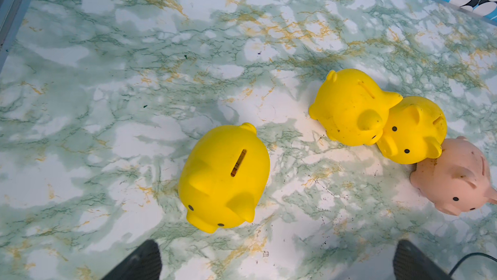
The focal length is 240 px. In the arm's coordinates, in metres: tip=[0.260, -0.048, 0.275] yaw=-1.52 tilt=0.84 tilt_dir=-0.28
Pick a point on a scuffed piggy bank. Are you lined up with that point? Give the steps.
Scuffed piggy bank: at (351, 106)
Going straight down, the gripper lands at: (214, 220)
Gap right in the image ≈ 0.177 m
Gap up in the image ≈ 0.134 m
Image right, in the arm's axes = (cos(yaw), sin(yaw)) = (cos(-1.52), sin(-1.52)) = (0.051, -0.999)
Image up, in the arm's axes = (-sin(yaw), cos(yaw)) = (0.999, 0.051)
Move = gap right · image right + gap up · image up = 0.177 · (0.051, -0.999) + 0.134 · (0.999, 0.051) = (0.143, -0.170) m
Goal = tip + move = (0.260, -0.048) + (0.143, -0.170) = (0.403, -0.218) m
Length of the move = √(0.143² + (-0.170)²) = 0.222 m
Lined up (within 0.02 m)? 0.222 ≥ 0.02, so no
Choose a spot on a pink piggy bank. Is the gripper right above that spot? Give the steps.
Pink piggy bank: at (449, 178)
Going straight down, the gripper lands at: (214, 220)
Gap right in the image ≈ 0.358 m
Gap up in the image ≈ 0.046 m
Image right, in the arm's axes = (cos(yaw), sin(yaw)) = (cos(-1.52), sin(-1.52)) = (0.051, -0.999)
Image up, in the arm's axes = (-sin(yaw), cos(yaw)) = (0.999, 0.051)
Move = gap right · image right + gap up · image up = 0.358 · (0.051, -0.999) + 0.046 · (0.999, 0.051) = (0.064, -0.355) m
Goal = tip + move = (0.260, -0.048) + (0.064, -0.355) = (0.324, -0.403) m
Length of the move = √(0.064² + (-0.355)²) = 0.361 m
Lined up (within 0.02 m)? 0.361 ≥ 0.02, so no
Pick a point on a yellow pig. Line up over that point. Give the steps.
Yellow pig: at (413, 136)
Going straight down, the gripper lands at: (214, 220)
Gap right in the image ≈ 0.287 m
Gap up in the image ≈ 0.103 m
Image right, in the arm's axes = (cos(yaw), sin(yaw)) = (cos(-1.52), sin(-1.52)) = (0.051, -0.999)
Image up, in the arm's axes = (-sin(yaw), cos(yaw)) = (0.999, 0.051)
Move = gap right · image right + gap up · image up = 0.287 · (0.051, -0.999) + 0.103 · (0.999, 0.051) = (0.118, -0.281) m
Goal = tip + move = (0.260, -0.048) + (0.118, -0.281) = (0.378, -0.329) m
Length of the move = √(0.118² + (-0.281)²) = 0.305 m
Lined up before moving (within 0.02 m)? 0.305 ≥ 0.02, so no
